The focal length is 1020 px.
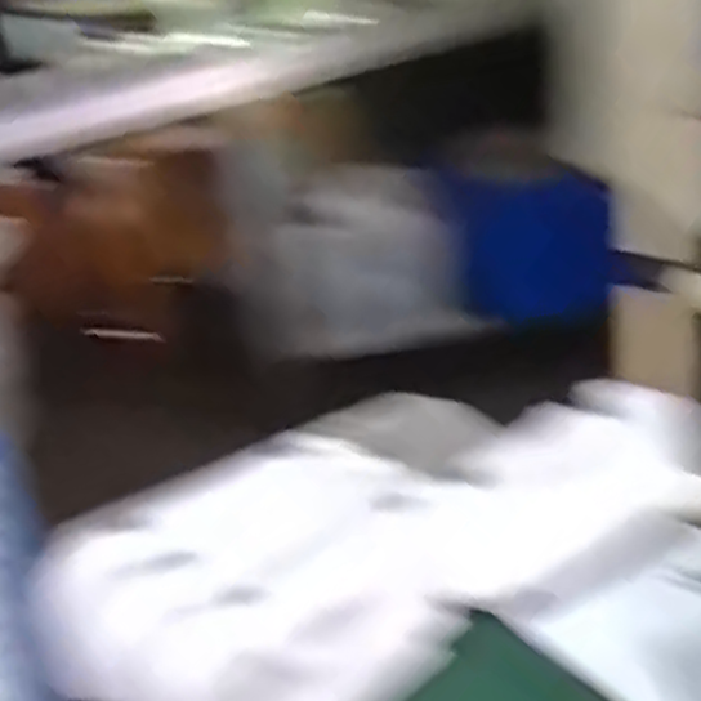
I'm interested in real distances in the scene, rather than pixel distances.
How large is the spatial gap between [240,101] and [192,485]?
217.7 cm

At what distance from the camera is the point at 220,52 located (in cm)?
272.9

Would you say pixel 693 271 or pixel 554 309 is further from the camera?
pixel 554 309

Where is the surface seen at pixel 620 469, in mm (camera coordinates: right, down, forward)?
(230, 102, 878)

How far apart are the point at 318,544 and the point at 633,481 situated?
0.301 meters

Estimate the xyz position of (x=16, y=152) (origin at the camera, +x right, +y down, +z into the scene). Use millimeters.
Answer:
(-908, -537, 2765)

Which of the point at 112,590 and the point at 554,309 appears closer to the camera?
the point at 112,590

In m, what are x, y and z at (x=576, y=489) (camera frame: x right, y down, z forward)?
(0.188, 0.116, 0.857)

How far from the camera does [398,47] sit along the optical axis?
2.790 metres

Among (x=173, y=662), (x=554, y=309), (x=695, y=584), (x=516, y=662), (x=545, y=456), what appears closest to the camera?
(x=173, y=662)

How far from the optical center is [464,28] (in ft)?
8.791

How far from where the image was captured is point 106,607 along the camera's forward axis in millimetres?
660

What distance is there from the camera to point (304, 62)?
2.806m

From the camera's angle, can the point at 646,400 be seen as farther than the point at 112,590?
Yes

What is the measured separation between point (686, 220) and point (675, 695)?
1.287ft

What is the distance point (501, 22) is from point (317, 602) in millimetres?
2274

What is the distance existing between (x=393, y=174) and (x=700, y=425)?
210.7cm

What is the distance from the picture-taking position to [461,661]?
72.4 cm

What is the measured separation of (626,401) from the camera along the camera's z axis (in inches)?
36.34

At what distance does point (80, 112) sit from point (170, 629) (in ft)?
7.753

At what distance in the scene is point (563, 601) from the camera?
30.76 inches

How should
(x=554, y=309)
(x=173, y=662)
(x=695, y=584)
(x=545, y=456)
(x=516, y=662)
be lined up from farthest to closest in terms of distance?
(x=554, y=309) → (x=545, y=456) → (x=695, y=584) → (x=516, y=662) → (x=173, y=662)

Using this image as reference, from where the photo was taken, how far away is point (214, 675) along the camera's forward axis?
0.619m
